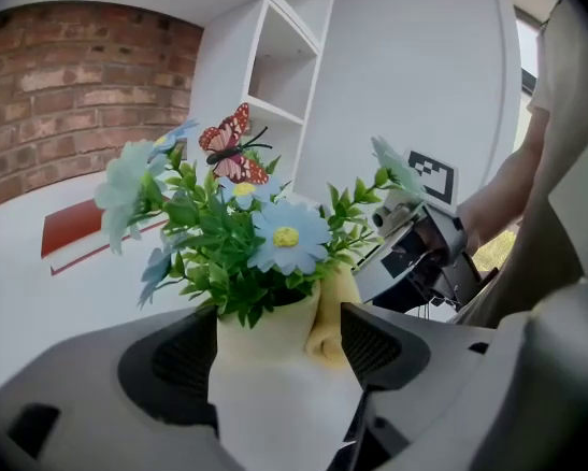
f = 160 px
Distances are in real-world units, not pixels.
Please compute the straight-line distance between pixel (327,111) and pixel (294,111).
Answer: ~35.5 centimetres
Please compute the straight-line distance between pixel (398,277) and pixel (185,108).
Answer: ~67.8 centimetres
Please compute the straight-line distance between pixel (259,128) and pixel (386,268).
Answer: ~64.8 centimetres
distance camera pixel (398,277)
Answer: ~12.0 centimetres
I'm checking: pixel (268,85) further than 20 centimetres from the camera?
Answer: yes
